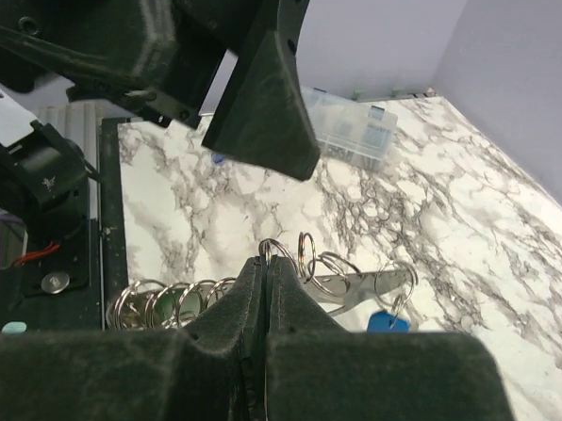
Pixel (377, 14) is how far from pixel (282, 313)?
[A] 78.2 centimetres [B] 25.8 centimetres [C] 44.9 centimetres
A
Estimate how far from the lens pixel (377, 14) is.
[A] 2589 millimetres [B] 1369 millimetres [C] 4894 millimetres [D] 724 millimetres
D
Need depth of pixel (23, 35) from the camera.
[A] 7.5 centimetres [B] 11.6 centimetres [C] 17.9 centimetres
B
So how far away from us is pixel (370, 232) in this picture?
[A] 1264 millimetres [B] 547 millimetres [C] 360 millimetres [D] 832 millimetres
B
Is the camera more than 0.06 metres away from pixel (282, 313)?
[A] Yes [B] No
A
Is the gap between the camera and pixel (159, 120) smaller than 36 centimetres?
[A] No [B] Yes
B
